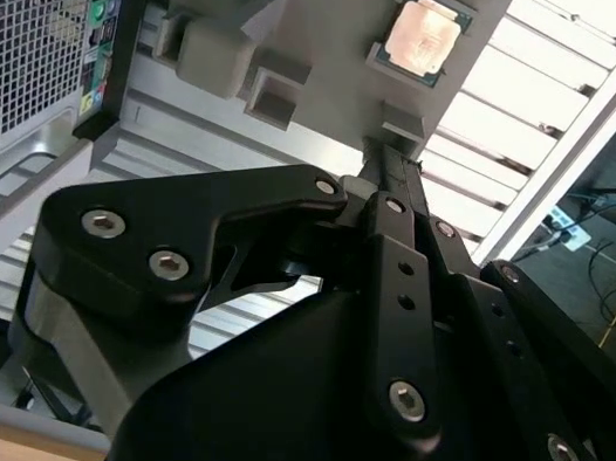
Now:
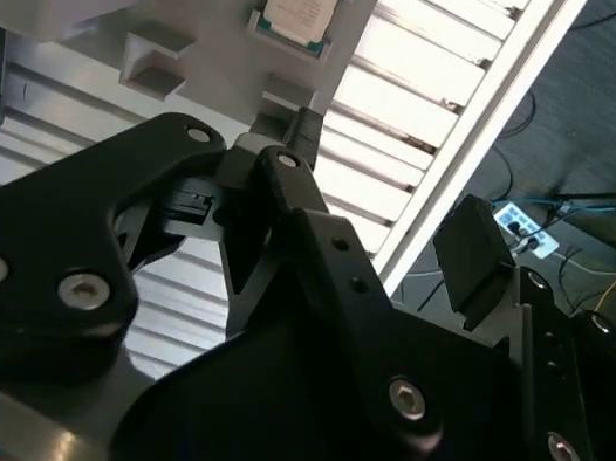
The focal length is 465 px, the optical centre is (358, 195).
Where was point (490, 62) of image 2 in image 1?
[594, 90]
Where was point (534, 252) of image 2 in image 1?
[566, 244]
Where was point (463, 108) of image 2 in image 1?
[562, 133]
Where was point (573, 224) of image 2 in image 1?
[607, 218]
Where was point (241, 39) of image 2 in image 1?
[358, 68]
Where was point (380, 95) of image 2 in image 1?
[483, 120]
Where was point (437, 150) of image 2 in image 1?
[532, 172]
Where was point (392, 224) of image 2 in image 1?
[481, 239]
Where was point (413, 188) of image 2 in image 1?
[505, 207]
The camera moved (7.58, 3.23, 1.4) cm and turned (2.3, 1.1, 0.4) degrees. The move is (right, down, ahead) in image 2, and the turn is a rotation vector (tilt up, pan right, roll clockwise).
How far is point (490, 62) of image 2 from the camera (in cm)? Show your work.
Match in image 1: (594, 90)
Lens distortion: small
Without the rotation = (594, 90) rotated by (-2.3, -1.1, -0.4) degrees = (580, 109)
Shift in x = 580 - 490 = 90 px
Pixels from centre = 580 - 358 = 222 px
Depth = (focal length * move right - pixels from centre * move ahead) / shift = (465 * 7.58 - 222 * 1.4) / 90 = (3524.7 - 310.8) / 90 = 3213.9 / 90 = 35.7 cm
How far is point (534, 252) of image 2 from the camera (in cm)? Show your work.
Match in image 1: (566, 244)
Lens distortion: small
Without the rotation = (566, 244) rotated by (-2.3, -1.1, -0.4) degrees = (557, 261)
Shift in x = 557 - 534 = 23 px
Pixels from centre = 557 - 358 = 199 px
Depth = (focal length * move right - pixels from centre * move ahead) / shift = (465 * 7.58 - 199 * 1.4) / 23 = (3524.7 - 278.6) / 23 = 3246.1 / 23 = 141.1 cm
